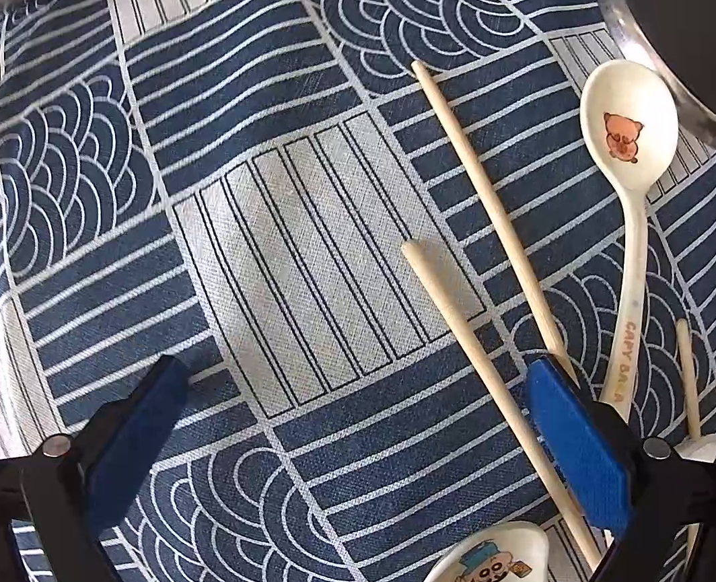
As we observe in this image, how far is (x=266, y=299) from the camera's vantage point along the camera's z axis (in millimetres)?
118

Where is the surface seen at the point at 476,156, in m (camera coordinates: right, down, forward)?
(0.037, -0.041, 0.121)

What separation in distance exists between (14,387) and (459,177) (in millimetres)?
177

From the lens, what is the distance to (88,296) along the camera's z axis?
117 millimetres

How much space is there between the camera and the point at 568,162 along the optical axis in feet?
0.399

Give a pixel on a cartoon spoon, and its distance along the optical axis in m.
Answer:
(489,573), 0.109 m

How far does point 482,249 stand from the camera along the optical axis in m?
0.119

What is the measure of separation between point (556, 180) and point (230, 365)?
11.7cm

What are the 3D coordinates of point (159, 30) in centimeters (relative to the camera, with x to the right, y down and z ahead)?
(-7.9, -10.0, 12.6)

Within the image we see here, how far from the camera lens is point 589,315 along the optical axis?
0.387 feet

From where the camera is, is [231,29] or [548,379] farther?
[231,29]

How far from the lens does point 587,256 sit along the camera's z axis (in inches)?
4.69

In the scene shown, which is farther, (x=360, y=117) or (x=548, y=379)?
(x=360, y=117)

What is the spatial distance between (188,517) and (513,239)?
5.28 inches

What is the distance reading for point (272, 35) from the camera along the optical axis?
0.405 ft

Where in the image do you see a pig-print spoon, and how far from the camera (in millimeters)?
(630, 183), 114 millimeters

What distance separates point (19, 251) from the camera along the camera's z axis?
0.386 feet

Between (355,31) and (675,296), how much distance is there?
5.96 inches
